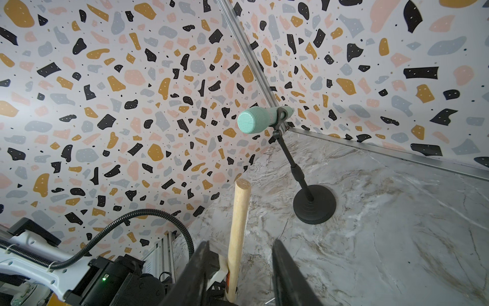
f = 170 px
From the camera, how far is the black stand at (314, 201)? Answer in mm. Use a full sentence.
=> The black stand sits 480 millimeters from the camera.
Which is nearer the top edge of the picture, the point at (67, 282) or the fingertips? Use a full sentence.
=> The fingertips are nearer the top of the picture than the point at (67, 282).
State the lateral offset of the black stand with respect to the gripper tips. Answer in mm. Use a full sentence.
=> The left/right displacement of the black stand relative to the tool tip is 204 millimeters to the right.
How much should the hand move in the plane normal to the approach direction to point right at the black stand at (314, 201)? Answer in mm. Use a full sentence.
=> The alignment correction needed for the black stand at (314, 201) in the gripper's own frame is 204 millimeters to the right and 241 millimeters down.
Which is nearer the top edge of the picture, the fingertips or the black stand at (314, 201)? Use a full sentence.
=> The black stand at (314, 201) is closer to the top edge than the fingertips.
